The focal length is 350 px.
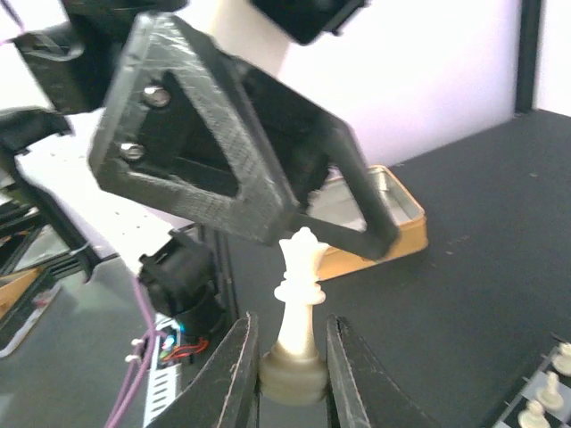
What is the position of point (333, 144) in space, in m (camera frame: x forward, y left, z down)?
(0.145, -0.021, -0.029)

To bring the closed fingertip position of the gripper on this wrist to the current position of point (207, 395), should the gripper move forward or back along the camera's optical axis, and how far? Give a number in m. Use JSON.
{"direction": "back", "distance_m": 0.039}

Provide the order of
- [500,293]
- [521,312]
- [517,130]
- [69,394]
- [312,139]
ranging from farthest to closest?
[517,130]
[69,394]
[500,293]
[521,312]
[312,139]

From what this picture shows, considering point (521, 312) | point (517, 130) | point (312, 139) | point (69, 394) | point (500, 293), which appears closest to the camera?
point (312, 139)

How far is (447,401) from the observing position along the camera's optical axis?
331 millimetres

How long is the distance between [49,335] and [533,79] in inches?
42.85

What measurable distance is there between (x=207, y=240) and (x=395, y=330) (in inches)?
16.11

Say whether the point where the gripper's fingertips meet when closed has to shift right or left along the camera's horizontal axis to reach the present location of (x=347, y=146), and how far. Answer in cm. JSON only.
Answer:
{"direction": "right", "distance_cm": 2.5}

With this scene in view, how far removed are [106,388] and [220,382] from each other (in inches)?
20.07

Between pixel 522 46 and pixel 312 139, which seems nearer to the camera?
pixel 312 139

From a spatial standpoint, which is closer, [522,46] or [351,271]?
[351,271]

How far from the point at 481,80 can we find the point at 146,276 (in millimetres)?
775

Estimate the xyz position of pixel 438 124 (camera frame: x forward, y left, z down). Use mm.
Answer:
(778, -351, -203)

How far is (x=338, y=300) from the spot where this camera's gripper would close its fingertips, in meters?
0.395

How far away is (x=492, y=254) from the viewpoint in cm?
45.8

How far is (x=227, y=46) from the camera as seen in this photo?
0.137 meters

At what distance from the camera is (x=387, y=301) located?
448 mm

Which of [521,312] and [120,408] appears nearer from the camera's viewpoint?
[521,312]

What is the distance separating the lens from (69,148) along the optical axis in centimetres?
42.4

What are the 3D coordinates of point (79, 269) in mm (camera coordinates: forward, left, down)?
(754, 440, 119)

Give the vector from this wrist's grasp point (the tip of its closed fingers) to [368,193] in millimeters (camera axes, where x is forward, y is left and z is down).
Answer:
(54, -34, -42)

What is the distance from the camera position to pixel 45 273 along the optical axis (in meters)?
0.703

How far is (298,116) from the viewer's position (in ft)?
0.462

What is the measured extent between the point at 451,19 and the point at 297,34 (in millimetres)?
685

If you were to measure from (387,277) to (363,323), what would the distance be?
0.265 ft

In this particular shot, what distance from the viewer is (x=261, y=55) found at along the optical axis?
15.2cm

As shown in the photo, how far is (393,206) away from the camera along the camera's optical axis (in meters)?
0.602
